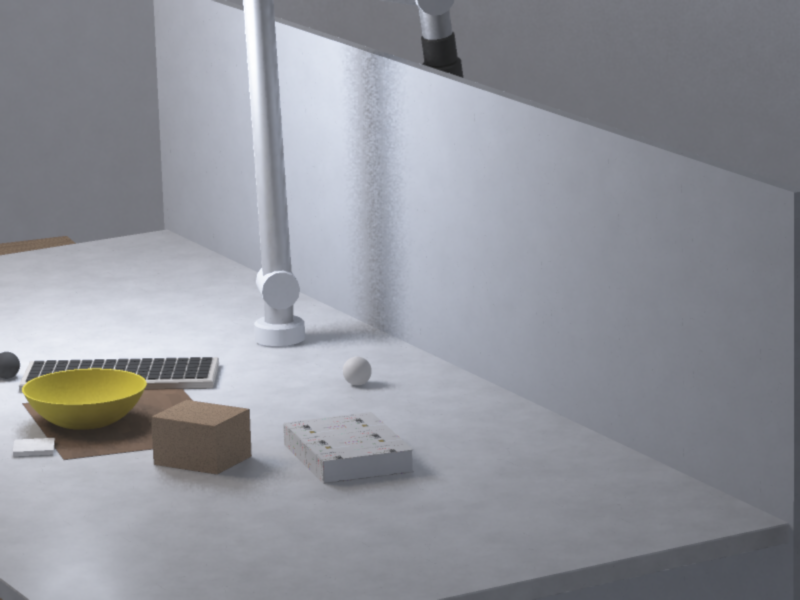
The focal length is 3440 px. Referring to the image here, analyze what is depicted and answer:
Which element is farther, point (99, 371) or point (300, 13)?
point (300, 13)

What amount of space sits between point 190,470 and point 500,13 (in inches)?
103.06

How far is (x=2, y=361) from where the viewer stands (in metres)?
5.387

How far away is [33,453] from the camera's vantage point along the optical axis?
501.8 cm

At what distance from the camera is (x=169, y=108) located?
6.228 meters

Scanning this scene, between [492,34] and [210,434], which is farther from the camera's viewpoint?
[492,34]

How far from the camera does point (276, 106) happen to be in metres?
5.453

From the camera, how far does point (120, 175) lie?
25.738 feet

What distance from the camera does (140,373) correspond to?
535.6cm

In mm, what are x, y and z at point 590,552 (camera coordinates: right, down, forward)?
(251, 333, 4545)

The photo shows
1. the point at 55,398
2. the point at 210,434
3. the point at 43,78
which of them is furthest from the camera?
the point at 43,78

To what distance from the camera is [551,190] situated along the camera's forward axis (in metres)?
5.061

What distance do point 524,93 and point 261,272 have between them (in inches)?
75.84

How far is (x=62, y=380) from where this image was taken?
17.181 ft

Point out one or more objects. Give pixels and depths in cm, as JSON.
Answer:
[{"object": "ball", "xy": [357, 371], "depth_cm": 529.3}, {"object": "tile", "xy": [33, 447], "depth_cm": 503.2}]

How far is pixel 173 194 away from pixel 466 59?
131.1 cm

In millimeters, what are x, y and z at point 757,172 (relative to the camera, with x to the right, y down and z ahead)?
(748, -267, 7200)

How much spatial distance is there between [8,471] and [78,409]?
0.576 ft
